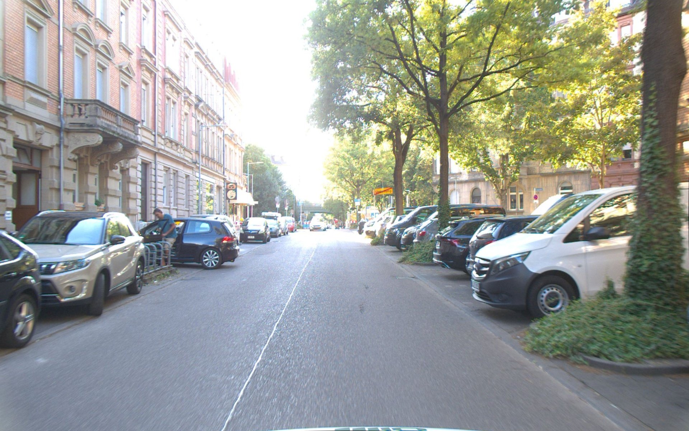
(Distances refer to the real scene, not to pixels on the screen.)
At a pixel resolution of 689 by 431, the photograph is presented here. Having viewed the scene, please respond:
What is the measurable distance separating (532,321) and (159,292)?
25.7 ft

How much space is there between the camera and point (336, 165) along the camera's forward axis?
234 feet

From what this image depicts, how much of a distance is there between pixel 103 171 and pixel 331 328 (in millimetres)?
18493

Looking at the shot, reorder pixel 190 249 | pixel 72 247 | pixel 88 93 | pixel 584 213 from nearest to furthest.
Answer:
pixel 584 213 < pixel 72 247 < pixel 190 249 < pixel 88 93

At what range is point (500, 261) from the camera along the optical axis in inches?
335

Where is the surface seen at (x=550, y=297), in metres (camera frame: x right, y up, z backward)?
(2.81, -1.14, -8.12)

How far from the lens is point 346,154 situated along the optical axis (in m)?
70.5

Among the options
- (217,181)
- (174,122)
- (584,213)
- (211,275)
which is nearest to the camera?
(584,213)

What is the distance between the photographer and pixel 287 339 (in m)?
7.19

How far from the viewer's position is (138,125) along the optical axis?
2402 centimetres

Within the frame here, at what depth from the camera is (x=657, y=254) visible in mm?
6491

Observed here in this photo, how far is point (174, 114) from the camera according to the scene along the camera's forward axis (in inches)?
1342

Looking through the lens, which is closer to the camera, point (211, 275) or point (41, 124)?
point (211, 275)

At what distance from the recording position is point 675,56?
20.6ft

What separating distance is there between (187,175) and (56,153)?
706 inches

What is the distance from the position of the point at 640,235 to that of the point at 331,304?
17.0 ft

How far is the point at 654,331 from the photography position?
606 cm

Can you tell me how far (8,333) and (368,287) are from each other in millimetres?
7390

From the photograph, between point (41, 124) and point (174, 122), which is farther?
point (174, 122)

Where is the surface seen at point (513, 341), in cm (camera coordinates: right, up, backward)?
(203, -153, -718)

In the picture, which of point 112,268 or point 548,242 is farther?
point 112,268

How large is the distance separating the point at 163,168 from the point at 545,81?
68.3ft

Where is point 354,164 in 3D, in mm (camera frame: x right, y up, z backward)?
(610, 6153, -78271)
